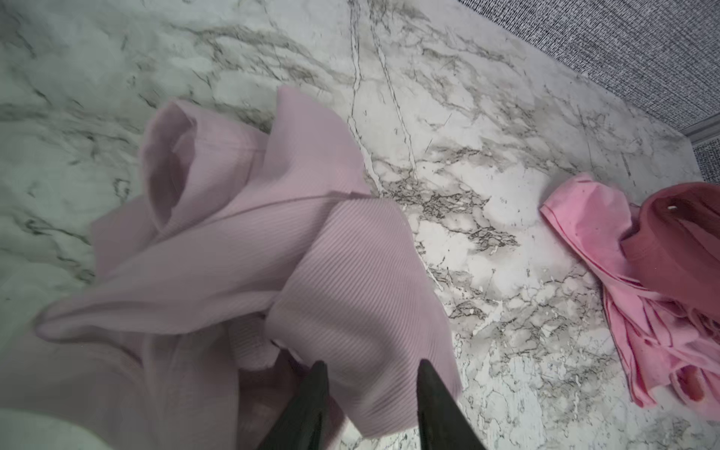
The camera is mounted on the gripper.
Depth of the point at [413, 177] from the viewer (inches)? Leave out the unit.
9.6
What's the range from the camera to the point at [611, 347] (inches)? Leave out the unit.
11.3
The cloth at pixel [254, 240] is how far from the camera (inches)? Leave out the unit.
4.0
